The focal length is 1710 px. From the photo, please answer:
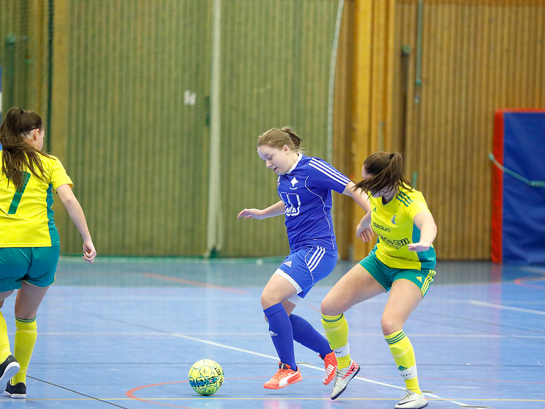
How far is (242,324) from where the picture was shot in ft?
51.4

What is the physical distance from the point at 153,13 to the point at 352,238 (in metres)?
5.50

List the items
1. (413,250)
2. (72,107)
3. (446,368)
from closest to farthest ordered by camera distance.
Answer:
(413,250)
(446,368)
(72,107)

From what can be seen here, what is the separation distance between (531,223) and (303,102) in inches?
191

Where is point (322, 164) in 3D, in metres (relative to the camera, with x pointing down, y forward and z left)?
(-0.24, 10.33, -0.30)

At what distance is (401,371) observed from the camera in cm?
927

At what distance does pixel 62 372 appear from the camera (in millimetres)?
10936

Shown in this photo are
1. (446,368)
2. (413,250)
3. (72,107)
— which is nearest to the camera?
(413,250)

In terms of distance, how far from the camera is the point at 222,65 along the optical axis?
29.3 metres

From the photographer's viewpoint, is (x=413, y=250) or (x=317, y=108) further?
(x=317, y=108)

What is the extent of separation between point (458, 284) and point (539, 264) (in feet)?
25.3

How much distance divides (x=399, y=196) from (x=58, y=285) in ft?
40.0

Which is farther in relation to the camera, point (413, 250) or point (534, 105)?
point (534, 105)

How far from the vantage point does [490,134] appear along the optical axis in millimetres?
31525

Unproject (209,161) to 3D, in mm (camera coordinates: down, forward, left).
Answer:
(-740, 29400, 1086)

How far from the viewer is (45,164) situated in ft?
30.4

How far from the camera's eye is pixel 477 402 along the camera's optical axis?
9.66 m

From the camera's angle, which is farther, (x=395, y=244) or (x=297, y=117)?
(x=297, y=117)

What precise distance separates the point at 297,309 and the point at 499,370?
6.38 m

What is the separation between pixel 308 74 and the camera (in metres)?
29.7

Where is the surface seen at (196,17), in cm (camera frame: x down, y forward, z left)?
(-319, 2925, 129)

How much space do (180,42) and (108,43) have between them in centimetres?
127

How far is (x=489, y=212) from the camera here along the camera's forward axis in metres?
31.7
